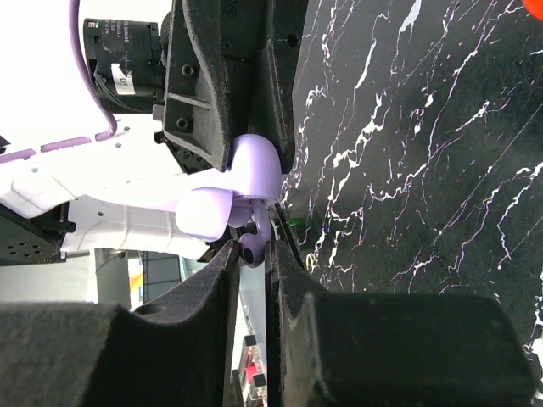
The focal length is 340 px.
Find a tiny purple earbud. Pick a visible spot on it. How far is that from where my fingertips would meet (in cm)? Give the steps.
Where the fingertips would meet: at (253, 244), depth: about 14.9 cm
Tiny purple earbud: at (253, 243), depth: about 14.4 cm
Forward = object depth - fingertip depth = 14.4 - 14.9 = -0.5 cm
Right of the fingertips: about 0.0 cm
Down from the fingertips: about -0.1 cm
Distance = sqrt(forward^2 + right^2 + down^2) = sqrt((-0.5)^2 + 0.0^2 + (-0.1)^2) = 0.5 cm
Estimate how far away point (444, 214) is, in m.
0.24
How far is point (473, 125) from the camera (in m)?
0.21
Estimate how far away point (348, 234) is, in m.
0.37
